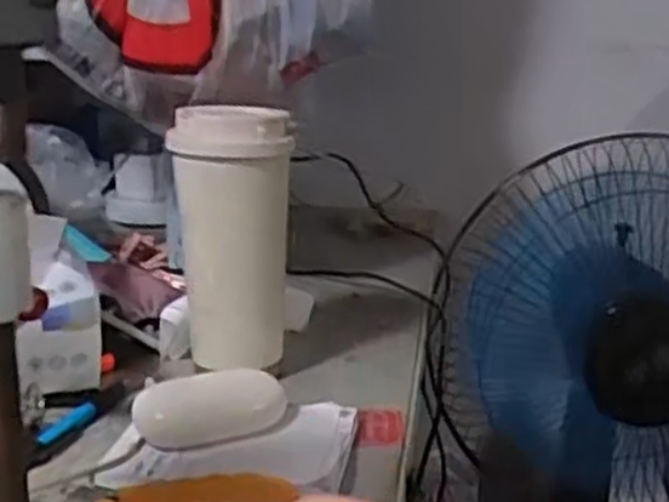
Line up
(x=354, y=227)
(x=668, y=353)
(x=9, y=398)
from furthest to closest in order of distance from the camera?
(x=354, y=227), (x=668, y=353), (x=9, y=398)

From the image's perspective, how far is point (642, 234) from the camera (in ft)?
2.669

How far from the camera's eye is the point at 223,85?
2.359ft

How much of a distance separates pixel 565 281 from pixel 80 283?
1.362 ft

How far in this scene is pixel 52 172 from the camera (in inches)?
33.03

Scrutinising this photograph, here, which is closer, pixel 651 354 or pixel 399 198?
pixel 651 354

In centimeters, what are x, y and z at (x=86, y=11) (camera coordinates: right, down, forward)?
(-18.4, -17.8, 69.1)

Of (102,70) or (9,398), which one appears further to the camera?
(102,70)

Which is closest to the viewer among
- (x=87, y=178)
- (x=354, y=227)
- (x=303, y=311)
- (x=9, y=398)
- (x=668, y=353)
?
(x=9, y=398)

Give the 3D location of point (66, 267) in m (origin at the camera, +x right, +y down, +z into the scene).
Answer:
(-0.180, 0.011, 0.624)

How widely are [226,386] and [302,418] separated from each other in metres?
0.055

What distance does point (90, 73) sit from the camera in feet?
2.386

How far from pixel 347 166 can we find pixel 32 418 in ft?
2.034

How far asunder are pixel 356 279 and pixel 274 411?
328 mm

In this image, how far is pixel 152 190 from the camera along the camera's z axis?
1.016 m

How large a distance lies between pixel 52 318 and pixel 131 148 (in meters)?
0.453

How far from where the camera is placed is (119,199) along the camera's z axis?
3.377ft

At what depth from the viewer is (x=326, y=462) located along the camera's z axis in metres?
0.537

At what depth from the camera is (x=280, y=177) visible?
2.118ft

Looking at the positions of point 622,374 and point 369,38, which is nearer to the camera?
point 622,374

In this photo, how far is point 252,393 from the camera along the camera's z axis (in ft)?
1.970

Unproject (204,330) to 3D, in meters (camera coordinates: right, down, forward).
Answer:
(-0.093, 0.056, 0.659)

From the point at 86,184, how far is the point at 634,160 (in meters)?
0.482
